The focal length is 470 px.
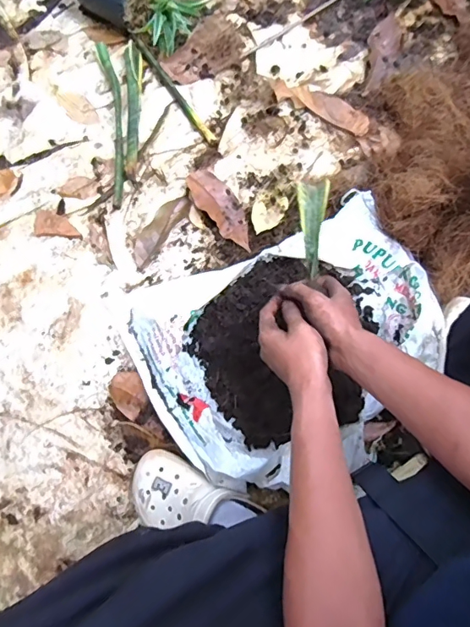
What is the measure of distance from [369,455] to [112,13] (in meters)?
0.831

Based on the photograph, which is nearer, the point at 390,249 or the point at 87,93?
the point at 390,249

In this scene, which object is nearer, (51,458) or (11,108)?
(51,458)

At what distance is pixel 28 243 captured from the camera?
743mm

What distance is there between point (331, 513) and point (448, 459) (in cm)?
11.1

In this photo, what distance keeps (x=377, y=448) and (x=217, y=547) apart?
1.127 feet

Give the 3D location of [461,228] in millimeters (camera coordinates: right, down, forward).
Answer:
(318, -119, 660)

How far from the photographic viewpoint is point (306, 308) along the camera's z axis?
542 millimetres

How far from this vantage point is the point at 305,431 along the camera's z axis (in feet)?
1.483

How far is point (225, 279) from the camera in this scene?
2.382 ft

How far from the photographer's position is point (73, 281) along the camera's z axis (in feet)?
2.404

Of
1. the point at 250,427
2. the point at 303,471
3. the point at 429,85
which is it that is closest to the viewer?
the point at 303,471

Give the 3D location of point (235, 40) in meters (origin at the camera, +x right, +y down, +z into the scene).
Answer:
(0.001, -0.472, 0.815)

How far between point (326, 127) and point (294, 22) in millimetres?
223

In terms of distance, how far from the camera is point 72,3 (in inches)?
33.83

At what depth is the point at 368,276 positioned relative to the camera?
733 mm

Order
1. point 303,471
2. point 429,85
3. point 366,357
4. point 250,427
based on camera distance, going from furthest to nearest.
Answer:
point 429,85
point 250,427
point 366,357
point 303,471

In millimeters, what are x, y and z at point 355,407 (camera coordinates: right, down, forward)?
(176, 138, 689)

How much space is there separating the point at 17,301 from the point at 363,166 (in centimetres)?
58.9

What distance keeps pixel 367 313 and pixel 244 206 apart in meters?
0.261

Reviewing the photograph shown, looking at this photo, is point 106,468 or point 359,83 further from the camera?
point 359,83

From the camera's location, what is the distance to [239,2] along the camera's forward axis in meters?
0.863

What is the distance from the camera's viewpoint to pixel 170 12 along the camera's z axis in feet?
2.636
